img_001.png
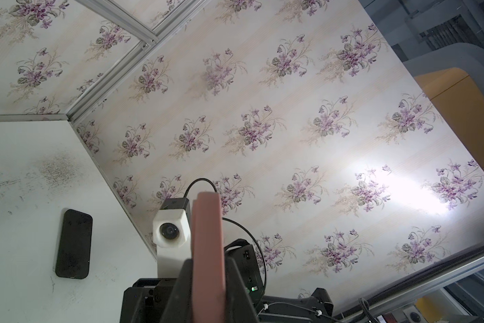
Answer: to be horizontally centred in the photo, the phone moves right.
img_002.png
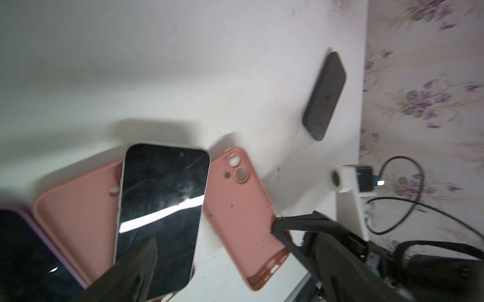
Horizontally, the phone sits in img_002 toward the left.
